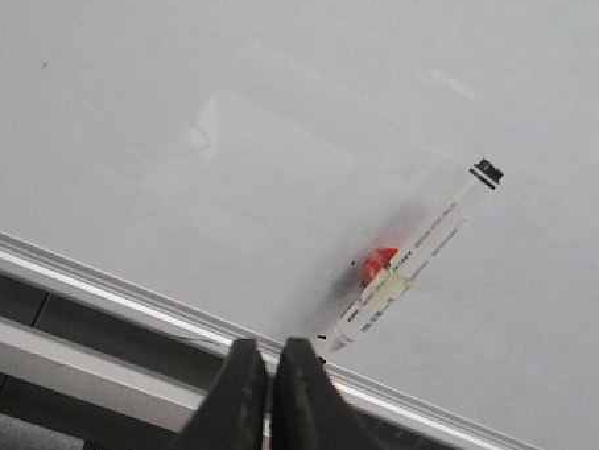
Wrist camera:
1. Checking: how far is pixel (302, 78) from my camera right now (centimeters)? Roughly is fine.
29 cm
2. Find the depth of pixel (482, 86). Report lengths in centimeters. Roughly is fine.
31 cm
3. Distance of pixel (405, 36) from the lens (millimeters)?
293 mm
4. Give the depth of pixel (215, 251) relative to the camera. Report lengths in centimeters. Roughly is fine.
33 cm
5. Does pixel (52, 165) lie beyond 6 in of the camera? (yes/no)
yes
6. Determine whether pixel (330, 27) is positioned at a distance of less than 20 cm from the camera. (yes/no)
no
